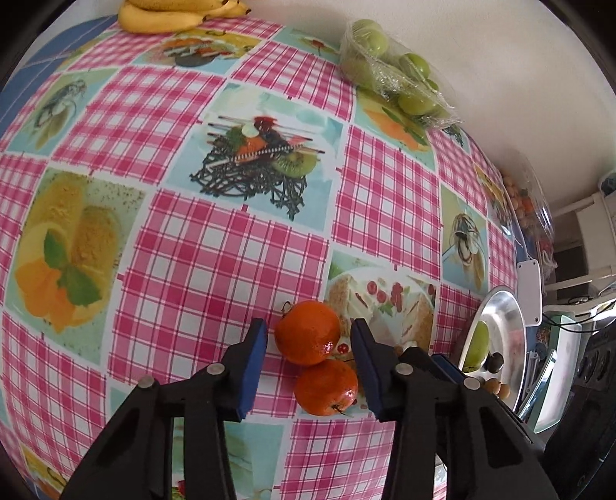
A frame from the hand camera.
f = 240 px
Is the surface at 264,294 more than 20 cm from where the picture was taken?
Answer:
No
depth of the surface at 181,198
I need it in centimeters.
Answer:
It's roughly 13.3 cm from the lens.
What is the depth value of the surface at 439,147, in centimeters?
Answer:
26.3 cm or so.
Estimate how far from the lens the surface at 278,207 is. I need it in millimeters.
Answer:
Its depth is about 156 mm.
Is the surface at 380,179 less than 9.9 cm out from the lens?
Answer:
No
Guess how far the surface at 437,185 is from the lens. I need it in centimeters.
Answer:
23.3 cm.
